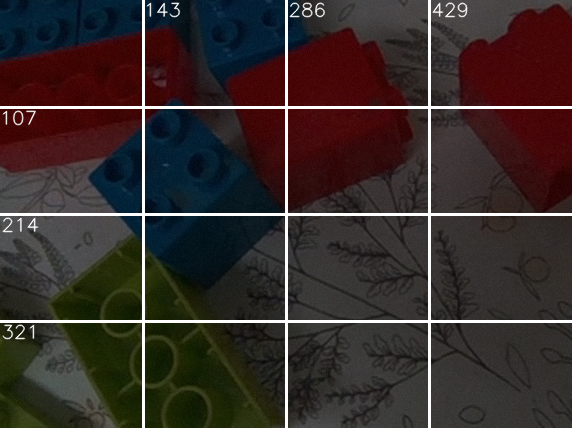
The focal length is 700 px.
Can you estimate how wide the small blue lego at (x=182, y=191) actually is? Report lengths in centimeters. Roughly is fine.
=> about 3 centimeters
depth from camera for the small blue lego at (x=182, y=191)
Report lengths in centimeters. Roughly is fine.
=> about 17 centimeters
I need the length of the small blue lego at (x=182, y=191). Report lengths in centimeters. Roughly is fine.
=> about 5 centimeters
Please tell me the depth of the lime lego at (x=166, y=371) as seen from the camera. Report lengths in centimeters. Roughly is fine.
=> about 18 centimeters
